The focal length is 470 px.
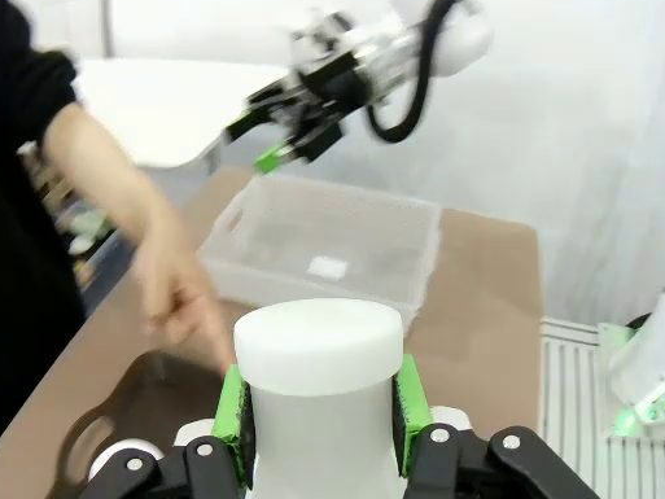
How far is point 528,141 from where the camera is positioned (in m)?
1.303

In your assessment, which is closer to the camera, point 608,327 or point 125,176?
point 125,176

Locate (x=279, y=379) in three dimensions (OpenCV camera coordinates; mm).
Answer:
(-14, 34, 120)

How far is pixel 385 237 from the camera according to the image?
71.6cm

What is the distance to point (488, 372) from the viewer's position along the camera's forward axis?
546 mm

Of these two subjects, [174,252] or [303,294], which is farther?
[303,294]

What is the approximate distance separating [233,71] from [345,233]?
0.740m

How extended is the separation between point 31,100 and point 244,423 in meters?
0.550

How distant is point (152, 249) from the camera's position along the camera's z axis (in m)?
0.427

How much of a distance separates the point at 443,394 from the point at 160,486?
1.564ft

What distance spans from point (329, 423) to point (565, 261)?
5.297 ft

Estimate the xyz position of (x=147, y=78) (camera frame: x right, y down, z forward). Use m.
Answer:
(-0.520, -0.489, 1.202)

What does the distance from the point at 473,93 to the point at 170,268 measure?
111.5 centimetres

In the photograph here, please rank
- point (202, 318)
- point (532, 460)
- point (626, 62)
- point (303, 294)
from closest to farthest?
point (532, 460)
point (202, 318)
point (303, 294)
point (626, 62)

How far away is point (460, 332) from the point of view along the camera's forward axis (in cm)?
59.4

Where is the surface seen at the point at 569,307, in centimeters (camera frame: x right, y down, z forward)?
(89.4, 21.4, 160.7)

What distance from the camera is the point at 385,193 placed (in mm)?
689

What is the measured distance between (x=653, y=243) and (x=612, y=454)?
1.007 meters

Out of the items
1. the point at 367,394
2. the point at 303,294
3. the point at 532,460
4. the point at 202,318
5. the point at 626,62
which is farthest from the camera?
the point at 626,62

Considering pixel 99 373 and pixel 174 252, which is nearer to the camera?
pixel 174 252

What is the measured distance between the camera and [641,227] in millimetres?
1315

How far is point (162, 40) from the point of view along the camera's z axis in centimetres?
142.0

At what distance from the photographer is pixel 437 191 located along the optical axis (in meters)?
1.528
